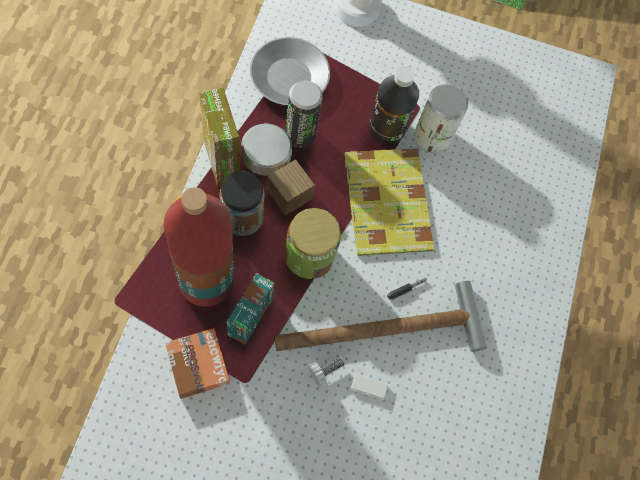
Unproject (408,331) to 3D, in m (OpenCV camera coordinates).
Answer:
(0.138, 0.143, 1.192)

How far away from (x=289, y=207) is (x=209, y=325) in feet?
0.754

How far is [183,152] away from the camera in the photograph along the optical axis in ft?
6.991

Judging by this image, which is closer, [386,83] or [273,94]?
[386,83]

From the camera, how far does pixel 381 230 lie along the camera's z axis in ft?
4.134

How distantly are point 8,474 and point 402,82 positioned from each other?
51.70 inches

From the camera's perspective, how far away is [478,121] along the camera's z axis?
4.483 feet

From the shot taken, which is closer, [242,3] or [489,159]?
[489,159]

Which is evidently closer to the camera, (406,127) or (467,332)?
(467,332)

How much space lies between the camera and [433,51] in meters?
1.413

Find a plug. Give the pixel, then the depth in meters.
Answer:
(404,289), 1.223 meters

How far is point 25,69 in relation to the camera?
7.161 feet

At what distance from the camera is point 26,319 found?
1.921 metres

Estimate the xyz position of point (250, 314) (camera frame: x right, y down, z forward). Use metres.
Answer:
(-0.101, 0.109, 1.114)

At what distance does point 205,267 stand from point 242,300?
0.113 m

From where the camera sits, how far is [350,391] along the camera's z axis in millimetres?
1168

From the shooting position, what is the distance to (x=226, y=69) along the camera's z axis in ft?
7.357

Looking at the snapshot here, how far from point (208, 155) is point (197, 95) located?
976 mm

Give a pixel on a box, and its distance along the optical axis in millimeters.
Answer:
(197, 363), 1132 millimeters
